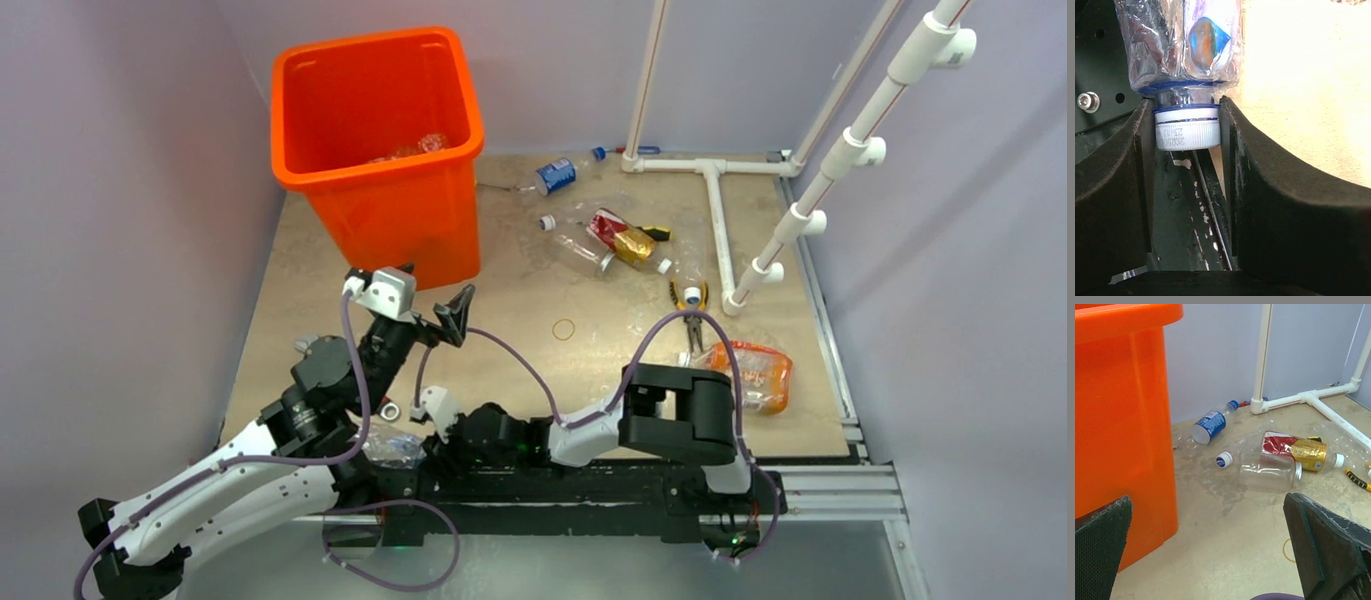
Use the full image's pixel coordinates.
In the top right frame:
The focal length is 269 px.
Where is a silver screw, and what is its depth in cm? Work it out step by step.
Position in the image: (1086, 101)
Opposite edges: (1077, 102), (1100, 102)
Size in the image = 1100 - 1077 = 23 px
Physical size: about 1.5 cm
Distance = focal length * physical size / size in the image = 269 * 1.5 / 23 = 17.5 cm
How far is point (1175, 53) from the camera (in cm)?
13.3
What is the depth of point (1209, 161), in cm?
17.2
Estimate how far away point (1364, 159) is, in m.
0.160
